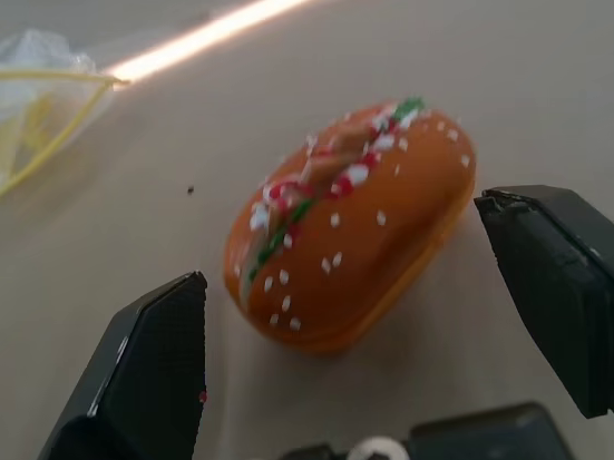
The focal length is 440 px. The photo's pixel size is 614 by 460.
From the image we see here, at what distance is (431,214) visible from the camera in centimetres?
10.8

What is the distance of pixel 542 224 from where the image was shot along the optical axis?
7.5 cm

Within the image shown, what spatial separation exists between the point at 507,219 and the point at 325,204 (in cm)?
4.1

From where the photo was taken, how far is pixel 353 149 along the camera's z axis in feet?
0.36

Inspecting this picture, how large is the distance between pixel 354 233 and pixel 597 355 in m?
0.06

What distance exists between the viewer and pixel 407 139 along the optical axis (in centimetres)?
10.9

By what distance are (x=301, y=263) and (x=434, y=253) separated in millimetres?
36

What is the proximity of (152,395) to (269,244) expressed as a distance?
0.05 m

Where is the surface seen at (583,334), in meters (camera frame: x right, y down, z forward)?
(0.040, 0.015, 0.065)

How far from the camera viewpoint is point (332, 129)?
120 millimetres

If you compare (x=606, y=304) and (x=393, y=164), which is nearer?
(x=606, y=304)

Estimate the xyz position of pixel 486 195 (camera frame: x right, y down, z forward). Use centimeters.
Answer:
(3.9, -0.8, 9.7)

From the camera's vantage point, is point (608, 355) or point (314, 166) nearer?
point (608, 355)

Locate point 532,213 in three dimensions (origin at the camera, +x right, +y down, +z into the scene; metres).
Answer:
(0.040, -0.003, 0.078)

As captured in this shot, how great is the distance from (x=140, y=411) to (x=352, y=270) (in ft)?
0.18

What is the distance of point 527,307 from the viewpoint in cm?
8.1

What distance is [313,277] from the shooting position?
10.6 centimetres

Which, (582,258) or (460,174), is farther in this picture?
(460,174)

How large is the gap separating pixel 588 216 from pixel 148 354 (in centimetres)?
7.7

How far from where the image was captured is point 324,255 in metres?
0.10

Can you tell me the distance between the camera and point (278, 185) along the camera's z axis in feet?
0.36
